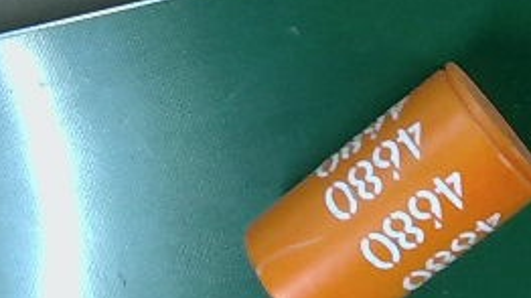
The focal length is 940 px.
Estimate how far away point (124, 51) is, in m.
0.297
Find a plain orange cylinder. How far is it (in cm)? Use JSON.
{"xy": [430, 179], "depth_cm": 25.2}
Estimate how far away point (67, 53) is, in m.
0.299
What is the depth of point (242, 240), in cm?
30.7
